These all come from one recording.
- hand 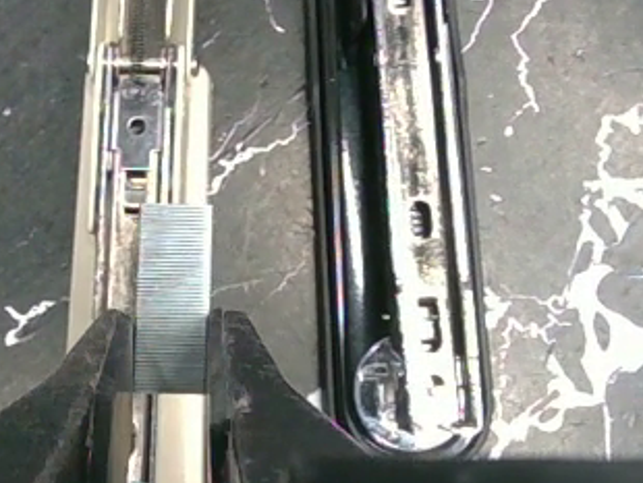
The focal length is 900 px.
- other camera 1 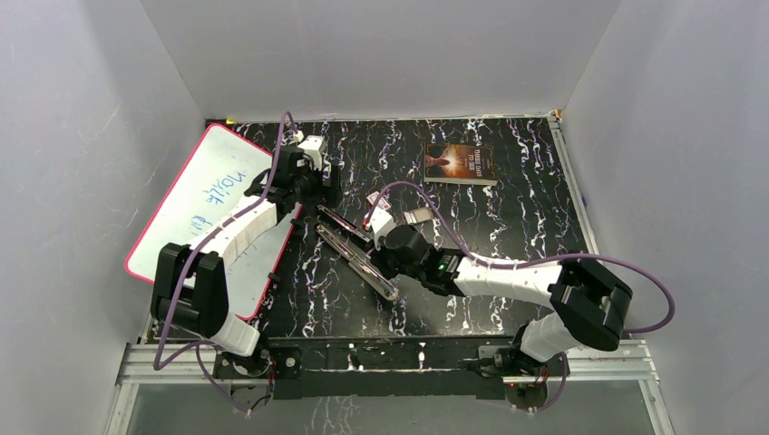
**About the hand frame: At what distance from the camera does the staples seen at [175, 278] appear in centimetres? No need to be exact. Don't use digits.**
Fifteen centimetres

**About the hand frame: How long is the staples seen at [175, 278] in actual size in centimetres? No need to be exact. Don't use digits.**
Three centimetres

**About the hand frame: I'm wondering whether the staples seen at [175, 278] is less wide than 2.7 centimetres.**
Yes

